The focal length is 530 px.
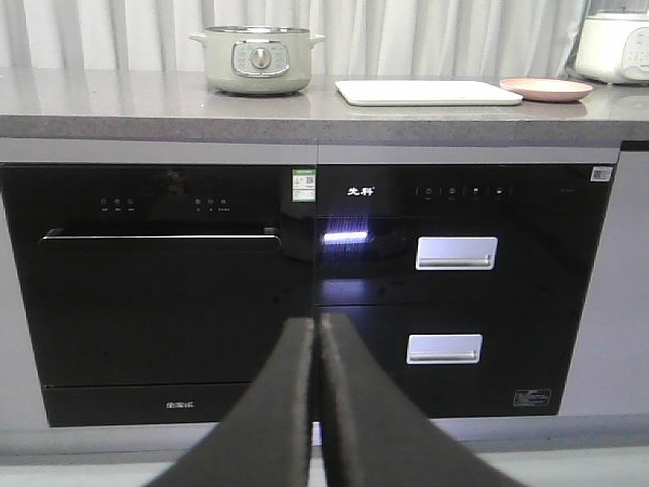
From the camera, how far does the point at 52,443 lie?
1.25m

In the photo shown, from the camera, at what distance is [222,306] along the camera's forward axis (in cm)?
109.3

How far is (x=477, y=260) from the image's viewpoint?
1.10 m

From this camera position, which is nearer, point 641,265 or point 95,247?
point 95,247

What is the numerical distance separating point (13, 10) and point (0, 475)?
1188 millimetres

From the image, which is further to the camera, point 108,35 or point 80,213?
point 108,35

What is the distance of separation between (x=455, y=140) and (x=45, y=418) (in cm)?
105.6

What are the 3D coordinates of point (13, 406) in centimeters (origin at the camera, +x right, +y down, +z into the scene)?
(-67.9, 35.5, 118.3)

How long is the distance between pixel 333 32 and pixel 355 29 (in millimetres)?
69

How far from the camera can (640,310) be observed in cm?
120.1

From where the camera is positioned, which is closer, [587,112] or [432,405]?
[587,112]

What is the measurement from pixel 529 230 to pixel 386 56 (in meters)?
0.72

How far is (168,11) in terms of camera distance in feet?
4.82

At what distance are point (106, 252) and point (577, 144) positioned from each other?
0.91m

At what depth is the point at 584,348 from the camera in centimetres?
123.9

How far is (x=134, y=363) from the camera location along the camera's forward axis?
1137mm

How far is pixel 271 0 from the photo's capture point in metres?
1.44

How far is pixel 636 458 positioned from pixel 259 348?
0.96 m

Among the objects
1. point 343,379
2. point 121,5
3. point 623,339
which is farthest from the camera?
point 121,5

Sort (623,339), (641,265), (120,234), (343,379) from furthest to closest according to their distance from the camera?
(623,339)
(641,265)
(120,234)
(343,379)

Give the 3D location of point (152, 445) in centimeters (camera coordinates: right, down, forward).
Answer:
(-39.9, 46.8, 127.0)

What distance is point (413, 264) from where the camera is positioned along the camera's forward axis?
108.7 cm

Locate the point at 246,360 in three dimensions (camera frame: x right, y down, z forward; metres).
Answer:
(-0.166, 0.248, 1.155)
